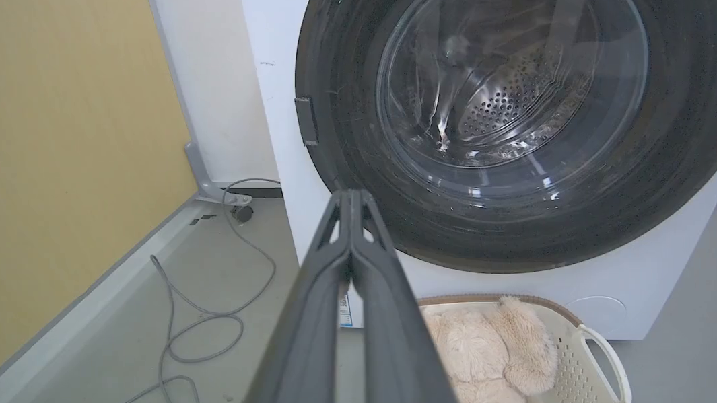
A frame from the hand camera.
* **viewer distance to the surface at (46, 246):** 67cm
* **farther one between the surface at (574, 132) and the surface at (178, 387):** the surface at (178, 387)
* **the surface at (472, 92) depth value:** 43cm
